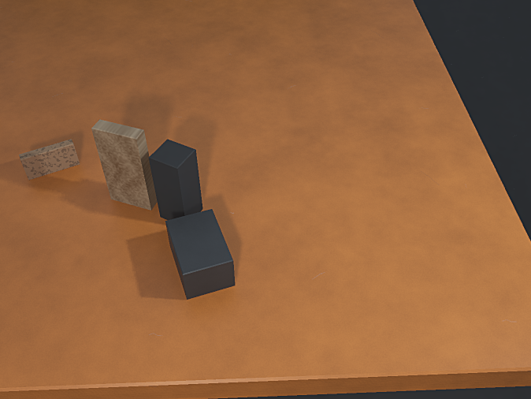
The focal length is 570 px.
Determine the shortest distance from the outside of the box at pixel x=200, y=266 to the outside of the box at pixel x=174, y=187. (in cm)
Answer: 1.6 cm.
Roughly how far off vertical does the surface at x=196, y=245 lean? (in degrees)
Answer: 90°.
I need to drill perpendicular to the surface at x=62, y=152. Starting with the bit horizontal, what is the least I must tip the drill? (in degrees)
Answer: 1°.
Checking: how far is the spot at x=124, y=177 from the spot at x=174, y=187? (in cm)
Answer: 6.1 cm.
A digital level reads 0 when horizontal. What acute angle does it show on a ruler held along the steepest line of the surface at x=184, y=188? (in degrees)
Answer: 89°.
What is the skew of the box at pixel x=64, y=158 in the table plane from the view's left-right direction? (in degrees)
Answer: 27°.
